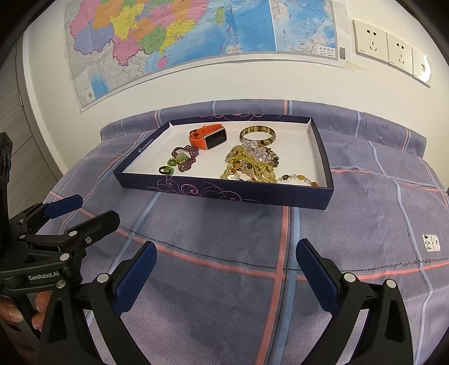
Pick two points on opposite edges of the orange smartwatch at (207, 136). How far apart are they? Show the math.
Actual span ≈ 6.2 cm
Edge pixels: (190, 141), (226, 132)
Span in the image = √((226 − 190)² + (141 − 132)²) = 37 px
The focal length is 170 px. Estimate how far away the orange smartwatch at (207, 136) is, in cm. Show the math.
Depth = focal length × actual span / span in the image = 170 × 6.2 / 37 = 28.5 cm
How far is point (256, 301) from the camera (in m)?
0.112
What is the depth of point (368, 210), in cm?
14.5
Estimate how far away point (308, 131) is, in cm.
27.2
